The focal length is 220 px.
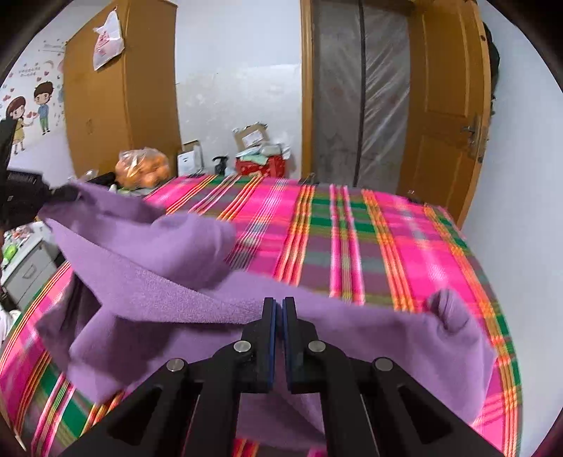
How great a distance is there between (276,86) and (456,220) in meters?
1.326

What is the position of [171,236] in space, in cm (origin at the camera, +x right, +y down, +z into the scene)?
(-11.1, -1.0, 20.2)

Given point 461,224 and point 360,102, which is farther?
point 360,102

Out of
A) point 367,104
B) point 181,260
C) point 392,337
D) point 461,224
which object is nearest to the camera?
point 392,337

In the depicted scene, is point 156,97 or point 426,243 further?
point 156,97

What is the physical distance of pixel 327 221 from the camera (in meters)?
0.361

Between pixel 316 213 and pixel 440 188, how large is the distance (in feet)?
3.102

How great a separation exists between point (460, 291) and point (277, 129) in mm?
1447

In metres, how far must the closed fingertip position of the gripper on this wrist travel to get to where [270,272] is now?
0.136

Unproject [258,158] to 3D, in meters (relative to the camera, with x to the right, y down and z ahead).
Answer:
(-0.129, -0.538, 1.234)

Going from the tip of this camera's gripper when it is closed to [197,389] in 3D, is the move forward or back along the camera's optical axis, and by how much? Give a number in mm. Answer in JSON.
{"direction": "back", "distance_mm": 69}

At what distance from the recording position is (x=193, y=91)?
3.965ft

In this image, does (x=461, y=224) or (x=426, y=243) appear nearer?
(x=426, y=243)

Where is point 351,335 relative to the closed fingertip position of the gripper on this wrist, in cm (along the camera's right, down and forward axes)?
(6.2, 4.2, 4.1)

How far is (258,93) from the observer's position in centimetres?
119.6

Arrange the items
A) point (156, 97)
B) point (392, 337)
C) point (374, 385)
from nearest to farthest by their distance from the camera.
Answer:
point (374, 385) → point (392, 337) → point (156, 97)

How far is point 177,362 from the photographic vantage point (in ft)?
0.210

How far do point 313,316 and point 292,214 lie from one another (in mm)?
229

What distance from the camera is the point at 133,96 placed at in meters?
0.814

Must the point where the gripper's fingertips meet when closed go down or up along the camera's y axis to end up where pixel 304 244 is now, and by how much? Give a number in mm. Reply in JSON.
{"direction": "up", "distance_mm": 39}

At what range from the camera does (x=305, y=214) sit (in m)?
0.383

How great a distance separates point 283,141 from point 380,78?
3.226 ft

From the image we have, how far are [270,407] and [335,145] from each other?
5.920 ft

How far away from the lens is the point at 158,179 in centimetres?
91.0

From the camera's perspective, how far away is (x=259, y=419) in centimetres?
11.5

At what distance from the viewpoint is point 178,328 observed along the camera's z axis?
0.174 m

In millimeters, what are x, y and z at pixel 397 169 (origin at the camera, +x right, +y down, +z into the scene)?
(1030, -676, 1592)
